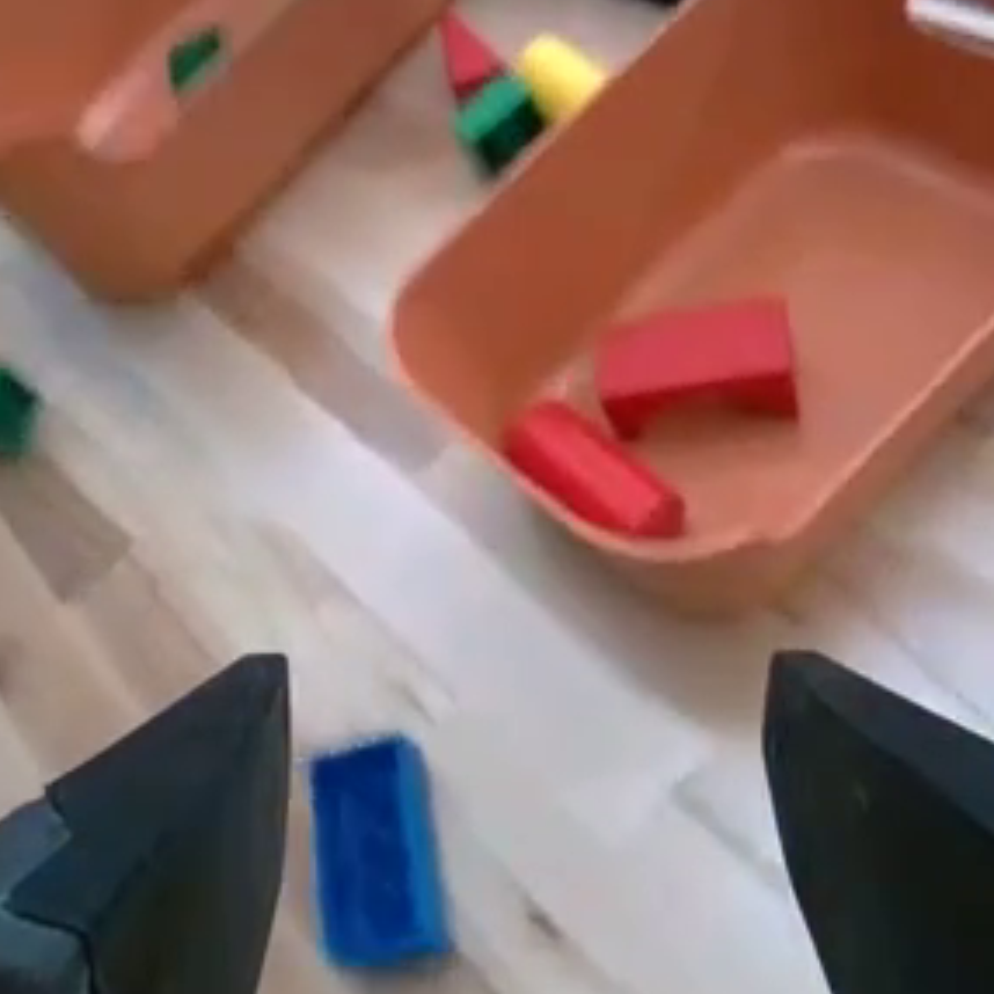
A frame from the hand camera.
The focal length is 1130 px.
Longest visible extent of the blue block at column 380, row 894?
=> roughly 0.067 m
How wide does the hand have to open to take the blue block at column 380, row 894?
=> roughly 0.036 m
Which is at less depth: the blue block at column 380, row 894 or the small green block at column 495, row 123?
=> the blue block
